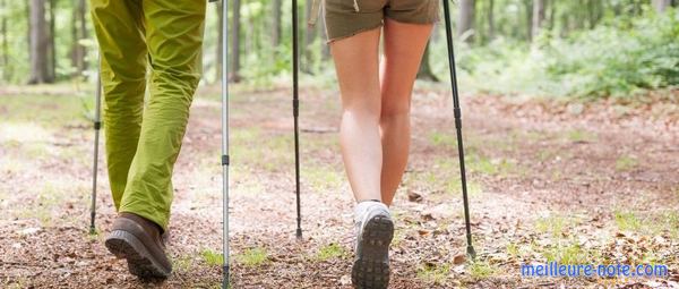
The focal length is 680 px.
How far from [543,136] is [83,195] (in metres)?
5.65

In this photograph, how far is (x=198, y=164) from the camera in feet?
22.8

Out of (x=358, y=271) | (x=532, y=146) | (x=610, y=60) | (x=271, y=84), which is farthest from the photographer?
(x=271, y=84)

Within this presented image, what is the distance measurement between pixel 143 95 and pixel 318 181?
105 inches

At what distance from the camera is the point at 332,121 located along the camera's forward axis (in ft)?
34.2

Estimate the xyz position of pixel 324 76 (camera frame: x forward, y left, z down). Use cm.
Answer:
(1772, 40, -177)

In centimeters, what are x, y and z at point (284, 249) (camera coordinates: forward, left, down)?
(392, 32, 61)

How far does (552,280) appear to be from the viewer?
3168 millimetres

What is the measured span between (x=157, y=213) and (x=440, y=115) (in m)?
8.49

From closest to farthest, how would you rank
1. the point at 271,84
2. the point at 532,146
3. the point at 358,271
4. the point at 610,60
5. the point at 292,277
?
the point at 358,271, the point at 292,277, the point at 532,146, the point at 610,60, the point at 271,84

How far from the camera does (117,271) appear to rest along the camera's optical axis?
338 cm

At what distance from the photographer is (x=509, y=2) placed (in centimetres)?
4806

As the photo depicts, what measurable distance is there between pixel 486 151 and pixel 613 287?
15.3ft

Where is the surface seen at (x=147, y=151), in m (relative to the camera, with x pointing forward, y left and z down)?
(2.92, 0.82, 0.03)

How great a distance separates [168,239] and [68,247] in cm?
55

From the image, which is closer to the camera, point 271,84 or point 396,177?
point 396,177

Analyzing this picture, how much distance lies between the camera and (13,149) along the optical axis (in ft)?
24.6

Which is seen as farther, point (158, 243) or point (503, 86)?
point (503, 86)

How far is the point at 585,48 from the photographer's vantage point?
42.6 feet

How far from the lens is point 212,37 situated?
162 feet

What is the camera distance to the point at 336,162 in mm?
7094

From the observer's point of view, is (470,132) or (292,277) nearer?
(292,277)

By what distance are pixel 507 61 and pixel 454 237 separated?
1363 centimetres
